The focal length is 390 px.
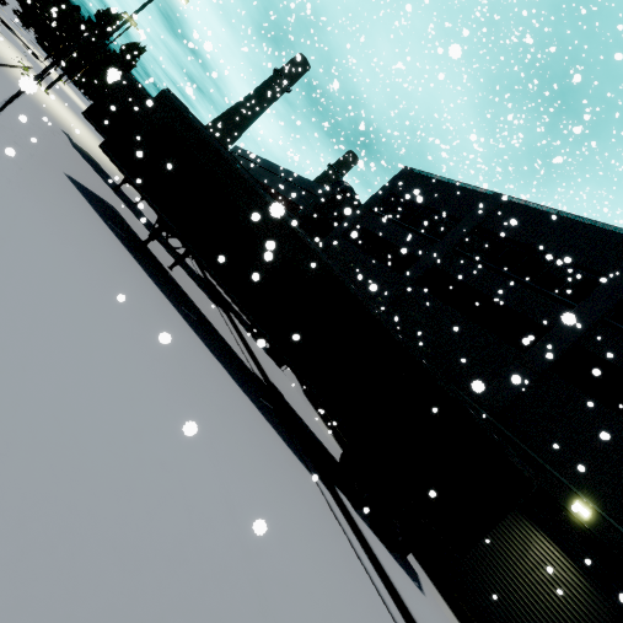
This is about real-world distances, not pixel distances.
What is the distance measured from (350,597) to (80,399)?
5.42 meters

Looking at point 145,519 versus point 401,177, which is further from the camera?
point 401,177

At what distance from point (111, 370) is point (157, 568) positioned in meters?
2.85

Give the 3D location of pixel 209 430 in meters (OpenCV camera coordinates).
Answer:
(-1.78, 2.06, 6.86)

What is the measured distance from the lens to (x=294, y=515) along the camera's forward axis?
722 cm

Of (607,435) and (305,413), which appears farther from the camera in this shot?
(305,413)

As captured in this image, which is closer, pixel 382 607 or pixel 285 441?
pixel 382 607

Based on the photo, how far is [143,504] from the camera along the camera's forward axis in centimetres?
408

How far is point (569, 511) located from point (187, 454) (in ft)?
42.1

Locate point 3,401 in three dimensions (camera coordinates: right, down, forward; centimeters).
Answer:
(-279, 81, 354)

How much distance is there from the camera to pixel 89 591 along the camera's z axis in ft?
9.62

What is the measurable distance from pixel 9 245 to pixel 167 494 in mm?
4368

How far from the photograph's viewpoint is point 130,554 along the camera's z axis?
3475mm

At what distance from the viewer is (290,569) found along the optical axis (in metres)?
5.65

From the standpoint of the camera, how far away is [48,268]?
6291 mm

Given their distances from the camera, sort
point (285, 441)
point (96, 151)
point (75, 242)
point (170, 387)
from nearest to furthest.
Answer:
point (170, 387), point (75, 242), point (285, 441), point (96, 151)

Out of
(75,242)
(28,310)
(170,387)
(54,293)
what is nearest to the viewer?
(28,310)

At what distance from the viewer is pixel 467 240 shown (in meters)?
19.4

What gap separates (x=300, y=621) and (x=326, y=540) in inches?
110

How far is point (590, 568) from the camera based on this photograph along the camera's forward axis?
11793mm

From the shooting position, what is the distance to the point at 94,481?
12.3 ft

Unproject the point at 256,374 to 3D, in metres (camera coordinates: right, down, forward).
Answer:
(-1.89, 2.11, 13.34)

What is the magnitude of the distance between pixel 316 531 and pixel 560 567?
372 inches
